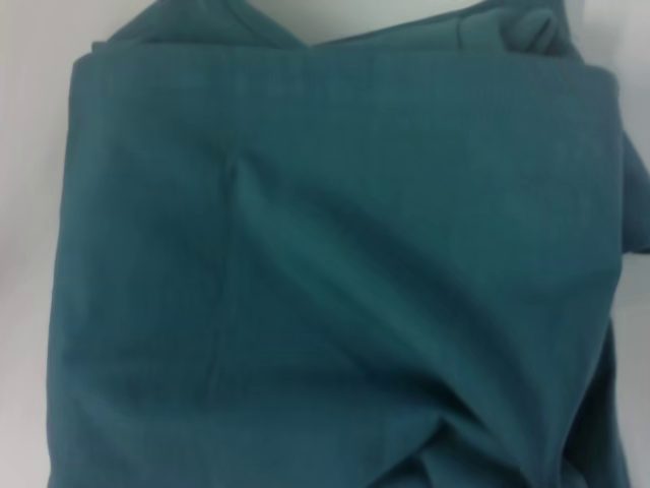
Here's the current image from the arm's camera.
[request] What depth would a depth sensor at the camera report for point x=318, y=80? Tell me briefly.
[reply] It's roughly 0.260 m from the lens.
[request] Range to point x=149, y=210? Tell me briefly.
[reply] Point x=149, y=210 sits about 0.273 m away.
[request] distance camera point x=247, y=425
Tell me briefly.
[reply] Looks like 0.237 m.
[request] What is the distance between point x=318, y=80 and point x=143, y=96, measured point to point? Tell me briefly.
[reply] That's roughly 0.086 m.
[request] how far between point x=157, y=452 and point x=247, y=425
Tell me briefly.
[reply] Close to 0.040 m.
